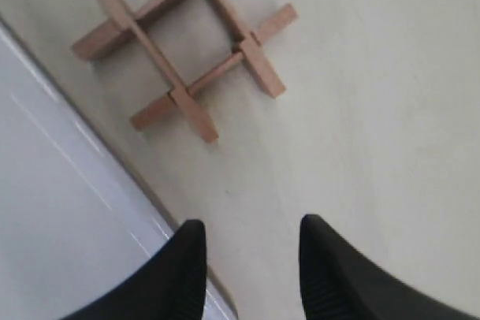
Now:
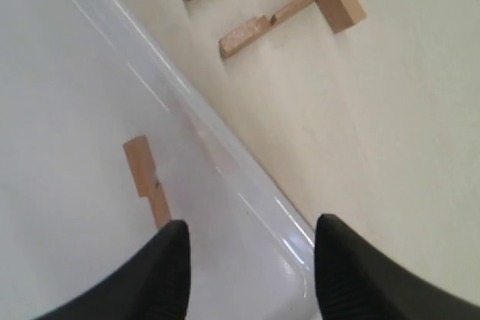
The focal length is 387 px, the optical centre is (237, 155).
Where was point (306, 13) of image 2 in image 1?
[232, 75]
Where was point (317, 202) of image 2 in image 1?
[233, 266]
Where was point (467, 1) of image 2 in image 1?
[400, 74]
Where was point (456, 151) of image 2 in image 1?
[377, 221]
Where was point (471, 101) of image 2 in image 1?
[395, 173]
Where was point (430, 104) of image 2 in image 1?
[354, 174]
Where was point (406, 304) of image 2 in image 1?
on the gripper
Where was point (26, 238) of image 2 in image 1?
out of view
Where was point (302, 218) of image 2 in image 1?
[216, 282]
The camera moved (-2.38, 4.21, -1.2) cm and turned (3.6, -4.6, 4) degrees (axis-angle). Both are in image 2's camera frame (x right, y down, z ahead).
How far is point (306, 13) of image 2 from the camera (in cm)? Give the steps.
Same point in image 1: (232, 75)
Lens distortion: small
Corrected for the turn = (232, 75) rotated by (-3.6, 4.6, -4) degrees = (258, 99)
Shift in y = 99 - 13 = 86 px
Pixels from centre = 99 - 155 = -56 px
Depth = (focal length * move down - pixels from centre * move ahead) / shift = (387 * 4.21 - (-56) * (-1.2)) / 86 = (1629.27 - 67.2) / 86 = 1562.07 / 86 = 18.2 cm
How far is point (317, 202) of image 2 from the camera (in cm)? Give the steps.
Same point in image 1: (233, 266)
Lens distortion: small
Corrected for the turn = (233, 266) rotated by (-3.6, 4.6, -4) degrees = (273, 292)
Shift in y = 292 - 202 = 90 px
Pixels from centre = 292 - 155 = 137 px
Depth = (focal length * move down - pixels from centre * move ahead) / shift = (387 * 4.21 - 137 * (-1.2)) / 90 = (1629.27 - (-164.4)) / 90 = 1793.67 / 90 = 19.9 cm
